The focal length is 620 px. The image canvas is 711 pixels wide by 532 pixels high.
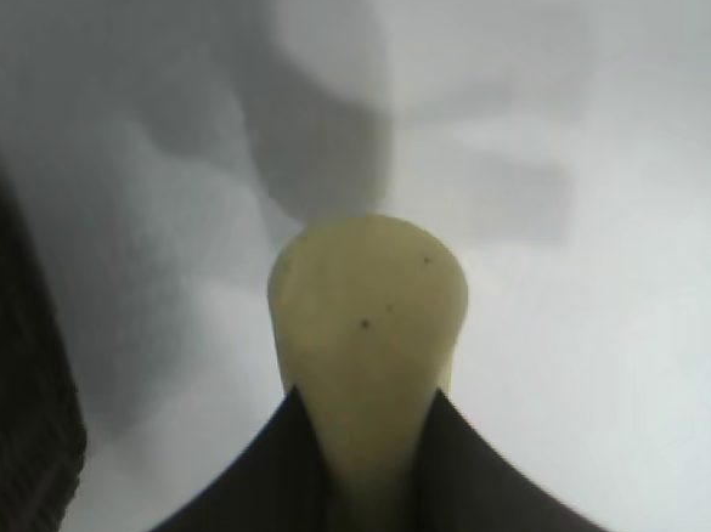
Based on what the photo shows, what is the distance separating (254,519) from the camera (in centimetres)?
7.2

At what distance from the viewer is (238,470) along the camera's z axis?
83 mm

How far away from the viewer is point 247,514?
2.85 inches

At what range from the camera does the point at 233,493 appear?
77mm

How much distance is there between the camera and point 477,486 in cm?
7.9

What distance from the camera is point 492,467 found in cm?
8.4

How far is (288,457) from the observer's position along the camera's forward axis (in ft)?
0.286

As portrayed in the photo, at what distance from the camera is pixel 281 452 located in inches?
3.43

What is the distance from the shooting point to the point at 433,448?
0.088 meters
